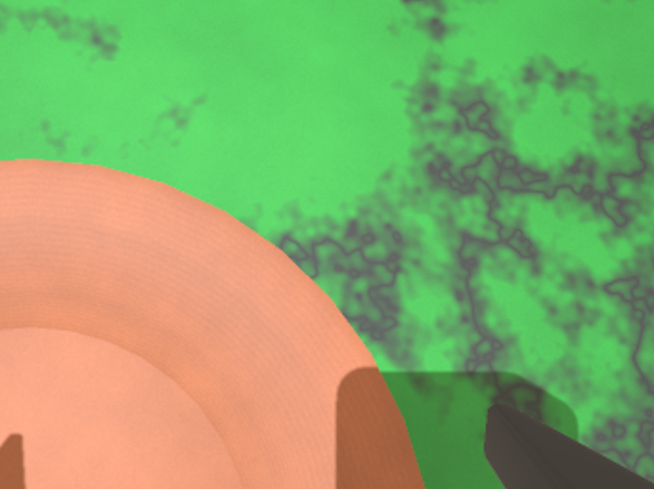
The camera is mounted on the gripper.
Find the real distance, not the image one, between point (98, 157) and point (211, 48). In centimetres, please. No need to be exact. Number only. Answer: 5
Estimate the distance from the camera to point (496, 306). In centimetres, please. No need to be exact. Number only. Answer: 26
Determine the distance from point (496, 306) to point (566, 396). In centimetres, please. No need to be exact. Number only. Answer: 3
Distance of point (566, 396) from the lens? In centimetres, please. No need to be exact. Number only. Answer: 26
Please compute the straight-line distance between point (152, 342) and point (628, 100). In centimetres, please. No need to be exact. Number only. Answer: 18
Camera-to-point (628, 100) range? In centimetres, please. No need to be exact. Number only. Answer: 28
What's the depth of point (98, 157) in this frame? In centimetres, please. No need to be exact. Number only. Answer: 24
